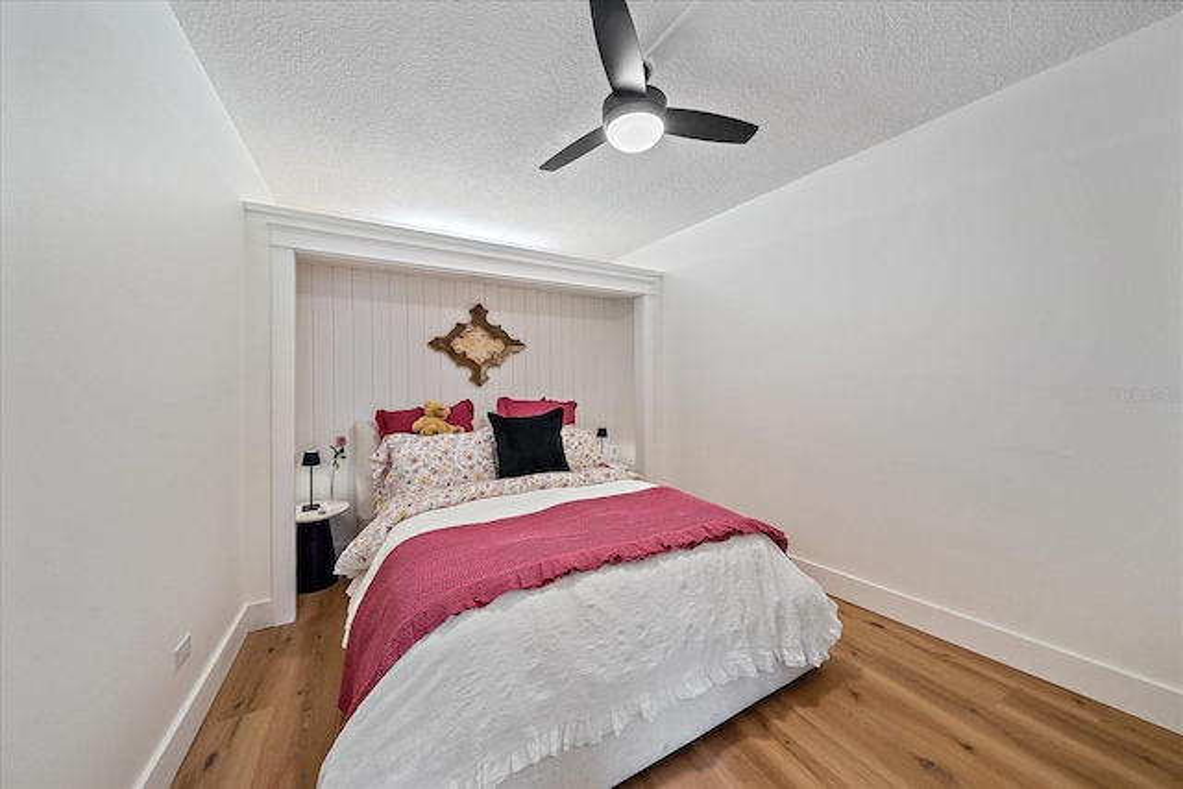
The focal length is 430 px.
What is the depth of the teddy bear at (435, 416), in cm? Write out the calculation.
Opposite edges: (412, 432), (462, 427)
Actual size ≈ 34.0 cm
Apparent size = √((462 − 412)² + (432 − 427)²) = 50 px
Distance from the camera = focal length × actual size ÷ apparent size = 430 × 34.0 ÷ 50 = 292.4 cm
